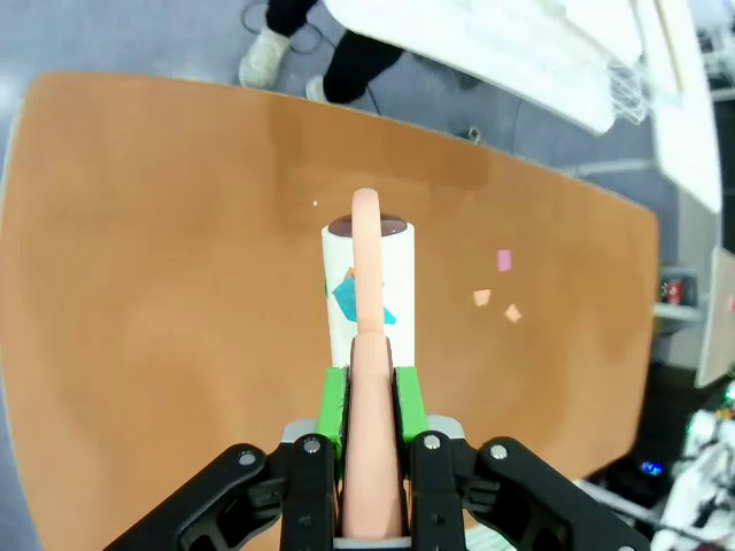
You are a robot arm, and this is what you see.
Query: Give me the difference in range between the scraps at pixel <481, 299> and the white roller at pixel <397, 276>, the first being farther.
Result: approximately 37.6 cm
Query: Please report the distance between the lens and the table at pixel <173, 288>.
Result: approximately 37.6 cm
Query: Which one is closer up, the point at <373, 338> or the point at <43, 455>?
Result: the point at <373, 338>
Query: Which one is closer to the lens, the point at <714, 140> or the point at <171, 429>, in this image?
Result: the point at <171, 429>
Query: Could you check if the point at <705, 234> is closer to the camera than 100 cm? (Y/N)
Result: N
Query: Could you work out the distance between the scraps at pixel <481, 299> and the white roller at pixel <397, 276>?
Result: approximately 40.3 cm
Query: Distance between the table at pixel <173, 288> and the point at <705, 234> please
Result: approximately 442.0 cm
